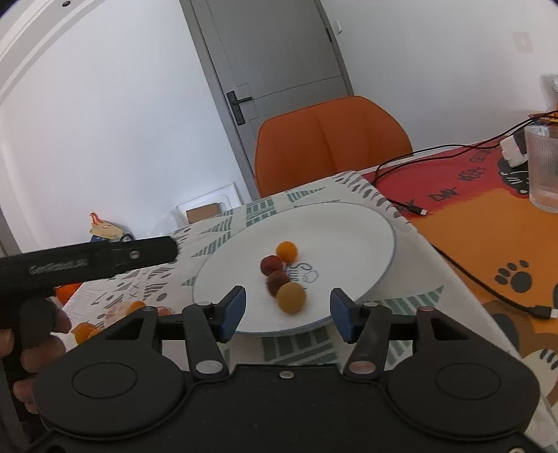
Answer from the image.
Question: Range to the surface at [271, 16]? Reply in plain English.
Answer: The depth of the surface at [271, 16] is 1.3 meters.

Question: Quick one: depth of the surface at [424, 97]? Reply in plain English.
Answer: The surface at [424, 97] sits 0.8 meters from the camera.

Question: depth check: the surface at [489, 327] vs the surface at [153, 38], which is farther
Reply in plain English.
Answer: When the surface at [489, 327] and the surface at [153, 38] are compared by camera distance, the farther is the surface at [153, 38].

